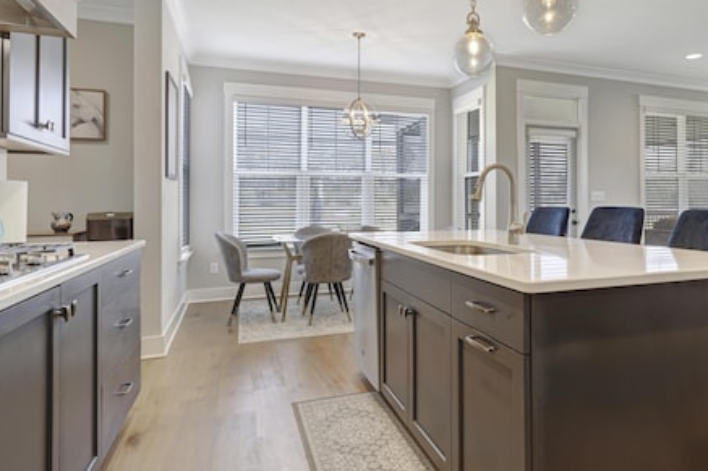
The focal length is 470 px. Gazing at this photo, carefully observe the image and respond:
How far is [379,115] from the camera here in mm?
5861

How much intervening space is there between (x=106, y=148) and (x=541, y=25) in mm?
3543

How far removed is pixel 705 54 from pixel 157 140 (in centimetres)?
543

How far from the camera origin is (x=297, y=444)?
2.31 m

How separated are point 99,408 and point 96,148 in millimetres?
2760

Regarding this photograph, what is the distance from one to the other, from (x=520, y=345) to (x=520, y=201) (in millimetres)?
4302

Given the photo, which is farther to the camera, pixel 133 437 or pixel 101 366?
pixel 133 437

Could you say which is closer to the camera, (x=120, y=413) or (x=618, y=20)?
(x=120, y=413)

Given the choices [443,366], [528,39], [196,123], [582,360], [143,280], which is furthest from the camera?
[196,123]

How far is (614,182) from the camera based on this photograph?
5377 millimetres

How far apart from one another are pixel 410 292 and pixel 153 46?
2.72 m

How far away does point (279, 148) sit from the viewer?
223 inches

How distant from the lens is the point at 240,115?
550 cm

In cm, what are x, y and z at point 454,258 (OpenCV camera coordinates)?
(36, 8, 163)

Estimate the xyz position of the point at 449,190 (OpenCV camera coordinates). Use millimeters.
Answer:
(1291, -613, 6086)

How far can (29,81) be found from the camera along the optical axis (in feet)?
6.57

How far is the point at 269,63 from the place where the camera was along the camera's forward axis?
542 centimetres

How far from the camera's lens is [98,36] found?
13.1 ft

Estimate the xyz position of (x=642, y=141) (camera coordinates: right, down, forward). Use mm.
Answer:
(3664, -1186, 5404)

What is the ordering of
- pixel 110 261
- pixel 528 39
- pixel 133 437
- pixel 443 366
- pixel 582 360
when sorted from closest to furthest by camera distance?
pixel 582 360
pixel 443 366
pixel 110 261
pixel 133 437
pixel 528 39

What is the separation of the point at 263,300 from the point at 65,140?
130 inches

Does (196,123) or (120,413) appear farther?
(196,123)

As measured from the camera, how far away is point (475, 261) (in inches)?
60.3
